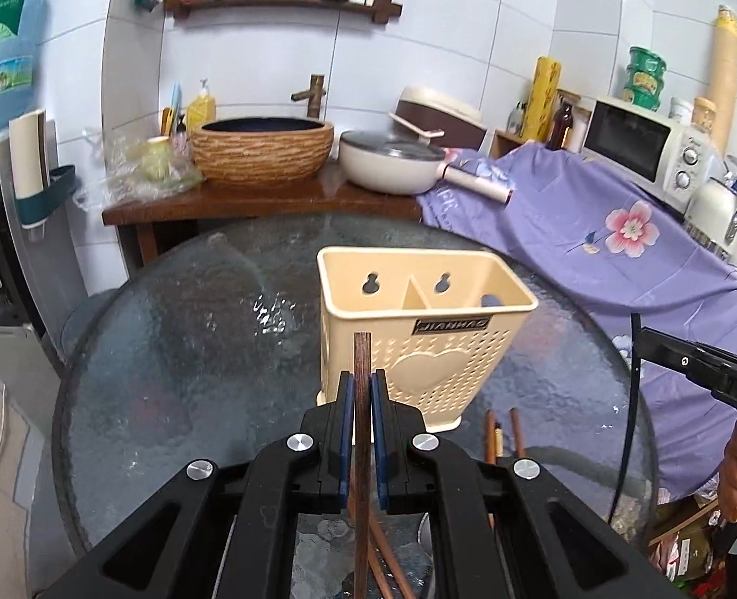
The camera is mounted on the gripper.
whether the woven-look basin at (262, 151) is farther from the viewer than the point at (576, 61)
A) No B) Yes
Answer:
A
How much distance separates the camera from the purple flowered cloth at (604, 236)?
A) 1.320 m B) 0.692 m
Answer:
B
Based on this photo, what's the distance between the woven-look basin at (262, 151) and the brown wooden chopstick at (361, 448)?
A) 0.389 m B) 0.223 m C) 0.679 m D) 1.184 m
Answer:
C
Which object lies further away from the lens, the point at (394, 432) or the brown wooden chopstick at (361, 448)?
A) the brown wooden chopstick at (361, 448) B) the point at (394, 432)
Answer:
A
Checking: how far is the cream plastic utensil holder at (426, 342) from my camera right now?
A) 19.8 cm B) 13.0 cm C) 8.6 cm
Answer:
A
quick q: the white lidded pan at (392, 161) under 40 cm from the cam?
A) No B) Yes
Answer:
A
